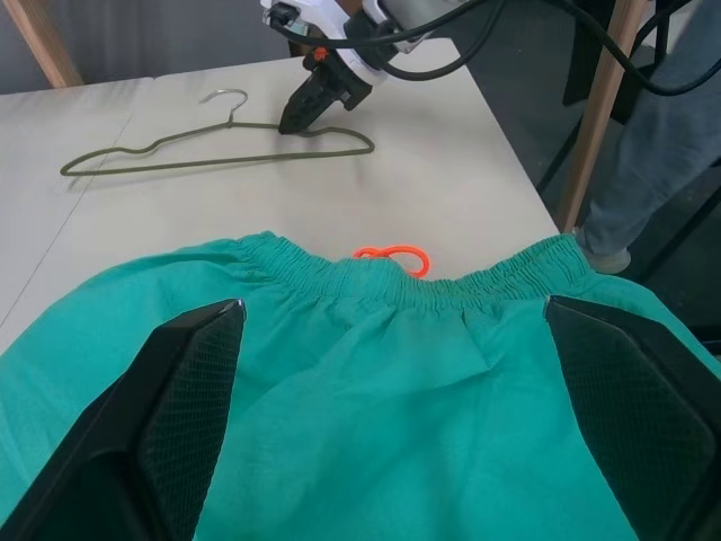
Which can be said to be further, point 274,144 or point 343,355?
point 274,144

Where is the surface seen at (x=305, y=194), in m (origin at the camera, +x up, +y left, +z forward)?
(0.063, 0.043, 0.358)

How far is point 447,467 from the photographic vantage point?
0.621 ft

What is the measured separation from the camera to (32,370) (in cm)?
23.8

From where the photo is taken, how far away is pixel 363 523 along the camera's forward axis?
0.579 feet

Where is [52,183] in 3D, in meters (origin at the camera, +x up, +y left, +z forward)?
(0.085, 0.291, 0.416)

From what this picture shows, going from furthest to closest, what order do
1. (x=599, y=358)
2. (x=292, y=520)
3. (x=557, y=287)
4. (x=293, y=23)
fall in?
(x=293, y=23)
(x=557, y=287)
(x=292, y=520)
(x=599, y=358)

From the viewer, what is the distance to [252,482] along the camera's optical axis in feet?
0.613

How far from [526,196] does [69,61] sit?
621 mm

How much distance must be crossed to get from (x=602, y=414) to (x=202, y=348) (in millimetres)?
74

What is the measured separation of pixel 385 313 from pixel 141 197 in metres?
0.266

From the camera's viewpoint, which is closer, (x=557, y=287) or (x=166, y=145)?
(x=557, y=287)

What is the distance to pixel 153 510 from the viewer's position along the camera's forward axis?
0.201ft

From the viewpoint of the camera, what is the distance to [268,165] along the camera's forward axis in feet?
1.290

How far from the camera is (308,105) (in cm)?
39.0

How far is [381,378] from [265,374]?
0.063 m

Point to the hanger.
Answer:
(215, 158)

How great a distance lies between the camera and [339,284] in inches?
10.06
